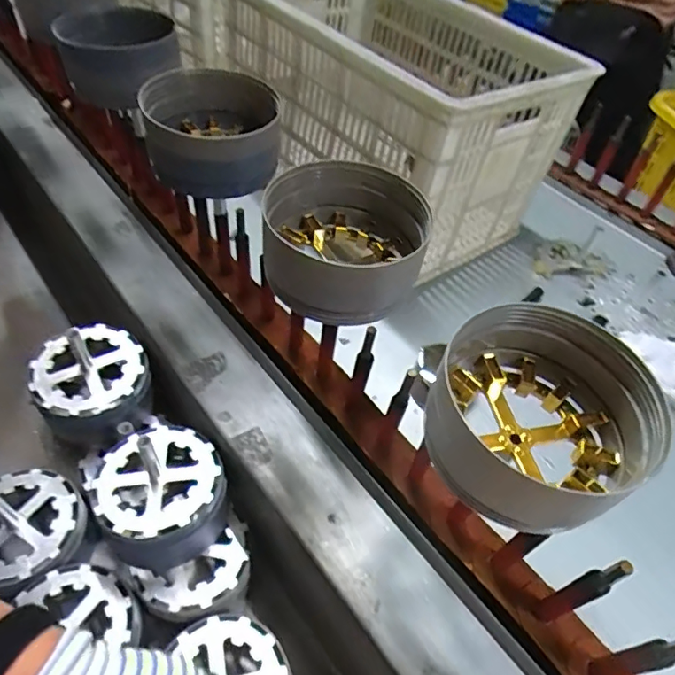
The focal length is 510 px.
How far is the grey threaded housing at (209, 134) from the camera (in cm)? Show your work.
Endpoints: (144, 134), (281, 134)
Physical size ~ 14.1 cm
Apparent size = 281 - 144 = 137 px
Distance = focal length * physical size / apparent size = 510 * 14.1 / 137 = 52.5 cm
